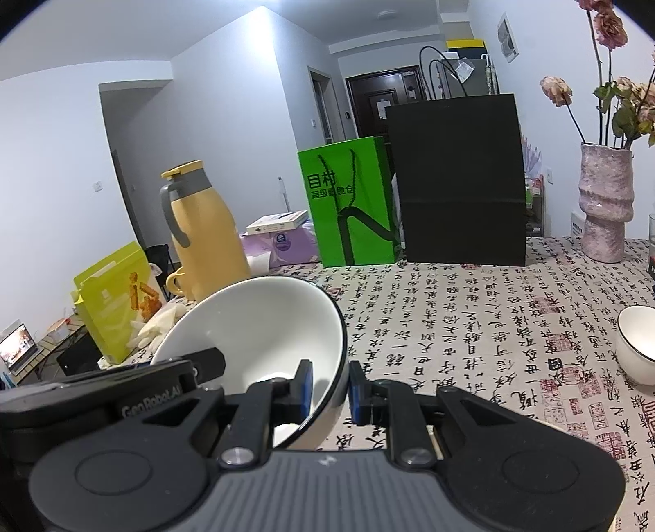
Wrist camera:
From the viewpoint of this photo, the surface at [224, 58] is 2.38 m away.
Measured in 3D, the distance from the desk @ [470, 319] to the surface at [224, 58] is 3.49 m.
Measured from the camera, the closer of the desk @ [470, 319] and the surface at [118, 91] is the desk @ [470, 319].
The distance separating the surface at [211, 125] and the surface at [494, 269] is roughly 3.34 m.
